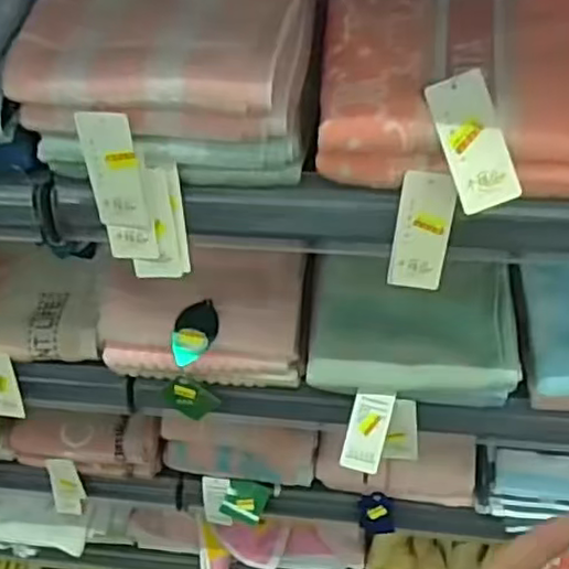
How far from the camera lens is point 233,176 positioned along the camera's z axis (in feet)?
1.594

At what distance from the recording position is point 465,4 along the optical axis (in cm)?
51.9

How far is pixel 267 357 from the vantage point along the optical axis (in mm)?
640

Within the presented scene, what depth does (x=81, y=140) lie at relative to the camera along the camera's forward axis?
46.8cm

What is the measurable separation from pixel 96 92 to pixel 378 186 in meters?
0.187

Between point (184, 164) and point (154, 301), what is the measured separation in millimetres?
210

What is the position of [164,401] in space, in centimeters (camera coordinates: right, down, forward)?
(-12.2, 12.1, 69.5)

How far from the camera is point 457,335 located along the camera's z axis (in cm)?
64.3

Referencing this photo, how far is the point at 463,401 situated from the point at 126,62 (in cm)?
39.6

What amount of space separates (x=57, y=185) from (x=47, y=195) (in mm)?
10

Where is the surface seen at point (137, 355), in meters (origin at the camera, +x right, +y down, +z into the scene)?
(-0.142, 0.071, 0.669)

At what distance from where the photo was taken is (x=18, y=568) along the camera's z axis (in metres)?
1.391

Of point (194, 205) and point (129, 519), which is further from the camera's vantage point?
point (129, 519)

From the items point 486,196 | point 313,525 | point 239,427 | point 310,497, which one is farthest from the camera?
point 313,525

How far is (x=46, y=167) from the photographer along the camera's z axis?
1.692 feet

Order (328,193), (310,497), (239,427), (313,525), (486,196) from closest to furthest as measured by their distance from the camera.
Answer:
1. (486,196)
2. (328,193)
3. (239,427)
4. (310,497)
5. (313,525)

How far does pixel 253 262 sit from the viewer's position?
67.5 centimetres

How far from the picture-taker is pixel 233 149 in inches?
18.56

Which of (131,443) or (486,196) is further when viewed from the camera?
(131,443)

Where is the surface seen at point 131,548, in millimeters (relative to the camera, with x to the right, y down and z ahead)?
(-261, 450, 1129)

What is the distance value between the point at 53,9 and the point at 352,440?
0.417 metres

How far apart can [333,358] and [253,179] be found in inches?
9.02

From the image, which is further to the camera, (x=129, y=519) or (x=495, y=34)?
(x=129, y=519)
